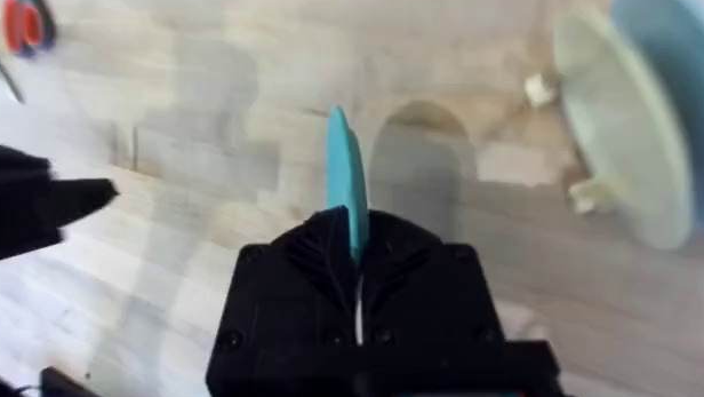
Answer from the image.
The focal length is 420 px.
Operator: what's the real distance the point at (146, 69) to the point at (345, 62)
[m] Tell me briefly.
Robot: About 0.217 m, straight-line.
Operator: Camera distance of the point at (146, 69) in m? Tell me briefly.
Robot: 0.404 m from the camera.
Operator: Along the optical axis, what's the offset from the point at (645, 20) to the point at (464, 33) in m? Tell me briefly.
Robot: The point at (464, 33) is 0.103 m farther back.
Operator: Which one is farther, camera-wise: the point at (508, 320) or the point at (263, 147)? Tell me briefly.
Robot: That would be the point at (263, 147).
Operator: how far away is the point at (345, 62) from the camera in this shot
[m] Tell me briefly.
Robot: Depth: 0.312 m.
Operator: distance from camera to the point at (116, 382) in m? Tell me briefly.
Robot: It's about 0.497 m away.
Operator: Compute the norm of the vector from the point at (645, 20) to the point at (263, 147). [m] Tell me briefly.
Robot: ~0.274 m
